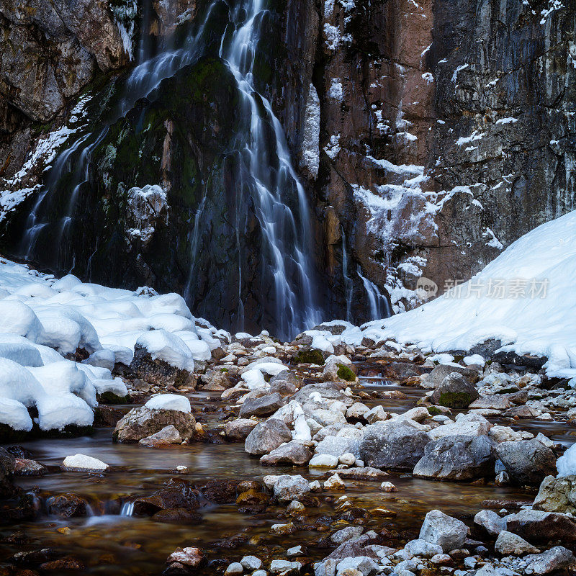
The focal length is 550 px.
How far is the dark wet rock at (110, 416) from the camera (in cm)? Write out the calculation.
Opposite edges: (94, 414), (124, 414)
Real size ≈ 32.6 cm
Apparent size = 124 - 94 = 30 px
Distance from the camera = focal length × real size / apparent size = 550 × 32.6 / 30 = 597.7 cm
